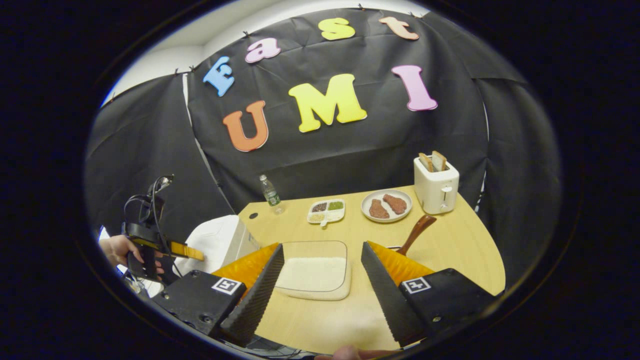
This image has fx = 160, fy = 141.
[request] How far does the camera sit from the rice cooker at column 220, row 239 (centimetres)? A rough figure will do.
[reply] Approximately 36 centimetres.
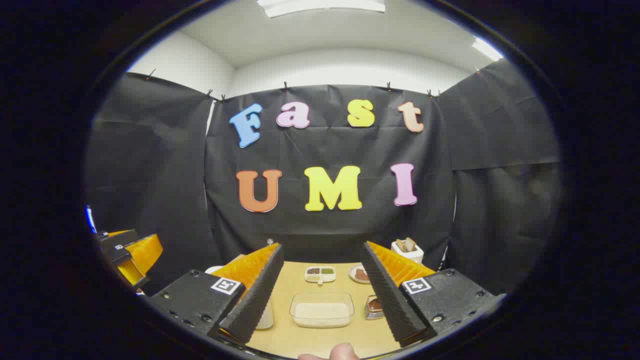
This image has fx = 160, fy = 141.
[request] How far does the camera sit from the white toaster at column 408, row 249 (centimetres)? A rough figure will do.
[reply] Approximately 69 centimetres.
